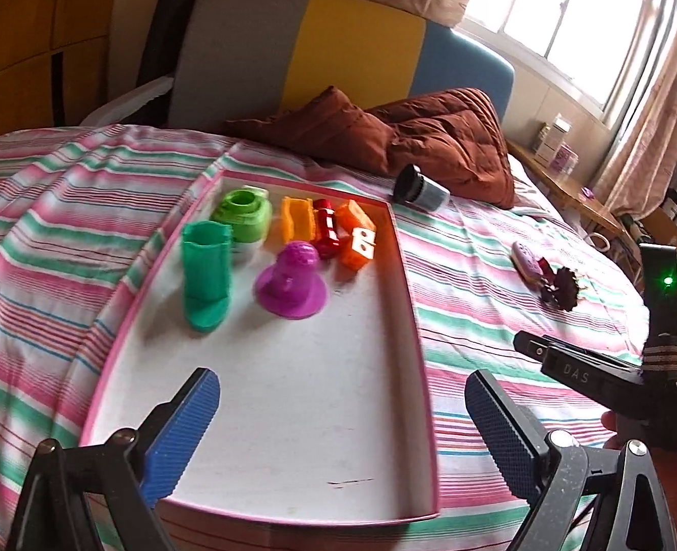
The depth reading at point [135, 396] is 15 cm.
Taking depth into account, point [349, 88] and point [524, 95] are 91 cm apart.
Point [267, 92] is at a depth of 83 cm.
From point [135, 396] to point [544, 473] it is 21 cm.
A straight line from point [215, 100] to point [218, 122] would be 8 cm long.
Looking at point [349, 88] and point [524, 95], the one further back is point [524, 95].
